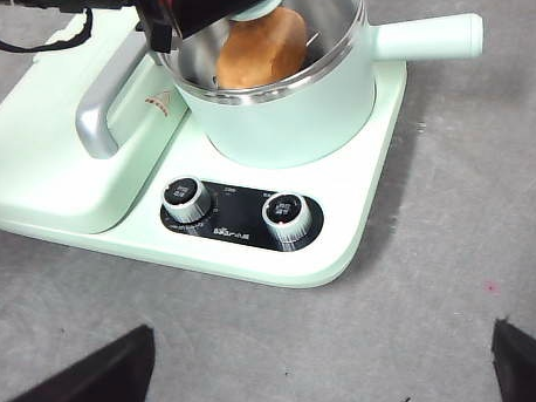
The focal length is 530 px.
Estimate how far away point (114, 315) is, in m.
0.441
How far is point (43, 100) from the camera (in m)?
0.476
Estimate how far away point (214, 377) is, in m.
0.396
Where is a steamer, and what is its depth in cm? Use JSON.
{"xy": [290, 109], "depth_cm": 37.6}
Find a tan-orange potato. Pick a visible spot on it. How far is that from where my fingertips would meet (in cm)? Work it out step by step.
Where the fingertips would meet: at (327, 340), depth ≈ 12.3 cm
Tan-orange potato: at (263, 47), depth ≈ 39.7 cm
Forward = object depth - fingertip depth = 39.7 - 12.3 = 27.4 cm
Right of the fingertips ≈ -4.5 cm
Down from the fingertips ≈ -15.5 cm
Total distance = sqrt(forward^2 + right^2 + down^2) = sqrt(27.4^2 + (-4.5)^2 + (-15.5)^2) = 31.8 cm
